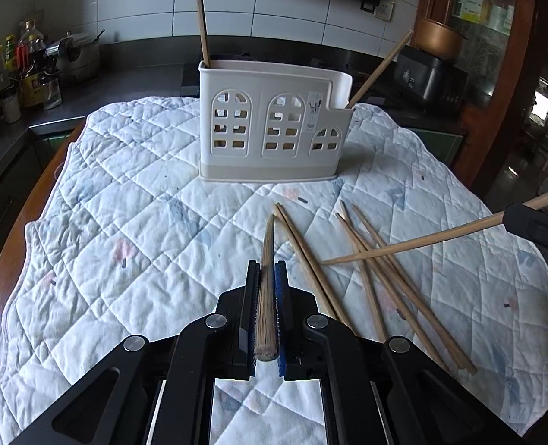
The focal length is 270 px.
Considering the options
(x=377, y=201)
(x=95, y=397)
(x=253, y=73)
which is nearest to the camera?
(x=95, y=397)

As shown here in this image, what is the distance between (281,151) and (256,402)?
0.875 feet

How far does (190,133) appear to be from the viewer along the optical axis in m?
0.41

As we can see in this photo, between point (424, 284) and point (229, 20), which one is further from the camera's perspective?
point (229, 20)

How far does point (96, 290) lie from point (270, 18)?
3.665 feet

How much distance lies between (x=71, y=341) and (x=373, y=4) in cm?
137.7

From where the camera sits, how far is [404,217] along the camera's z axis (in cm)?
33.1

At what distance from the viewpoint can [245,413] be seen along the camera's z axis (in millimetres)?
152

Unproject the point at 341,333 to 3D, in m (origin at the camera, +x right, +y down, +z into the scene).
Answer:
(0.021, 0.034, 0.075)

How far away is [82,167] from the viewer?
318mm

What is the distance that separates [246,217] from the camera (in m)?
0.29

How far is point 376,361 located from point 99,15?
1228 millimetres

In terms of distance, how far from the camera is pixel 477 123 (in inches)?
32.37

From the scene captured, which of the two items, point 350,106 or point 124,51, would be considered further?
point 124,51

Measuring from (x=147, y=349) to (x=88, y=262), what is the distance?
0.681 ft

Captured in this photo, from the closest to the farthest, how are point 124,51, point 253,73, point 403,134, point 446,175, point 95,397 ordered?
point 95,397, point 253,73, point 446,175, point 403,134, point 124,51

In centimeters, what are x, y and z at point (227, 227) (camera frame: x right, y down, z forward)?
(-4.9, 0.5, 27.7)

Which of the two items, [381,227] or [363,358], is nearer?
[363,358]

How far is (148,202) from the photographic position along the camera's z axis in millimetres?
287

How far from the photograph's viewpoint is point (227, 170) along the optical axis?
1.055 feet

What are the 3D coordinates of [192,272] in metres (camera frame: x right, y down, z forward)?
(-0.074, 0.046, 0.232)

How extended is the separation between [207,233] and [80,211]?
0.17 metres

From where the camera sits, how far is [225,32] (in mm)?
858
